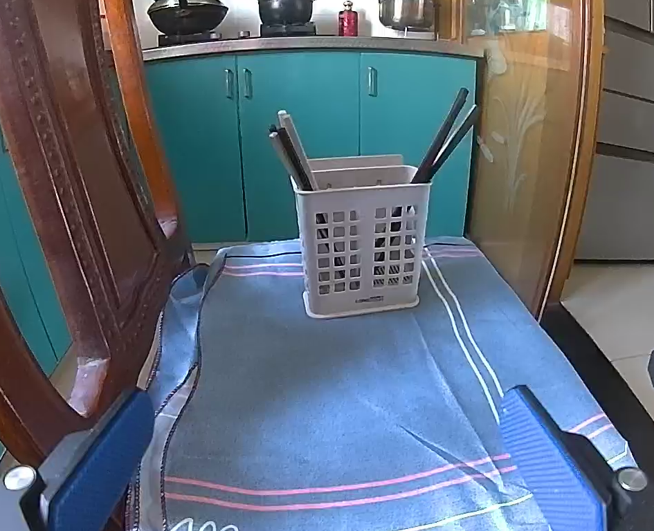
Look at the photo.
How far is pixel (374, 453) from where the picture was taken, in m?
0.312 metres
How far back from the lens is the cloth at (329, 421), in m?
0.347 metres
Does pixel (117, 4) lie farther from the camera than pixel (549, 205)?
Nope
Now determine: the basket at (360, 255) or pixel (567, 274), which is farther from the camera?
Pixel (567, 274)
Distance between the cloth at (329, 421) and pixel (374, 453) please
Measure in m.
0.052 metres
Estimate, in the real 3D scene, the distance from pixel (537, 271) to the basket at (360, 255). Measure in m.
0.821 metres
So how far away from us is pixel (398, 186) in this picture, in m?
0.425 metres
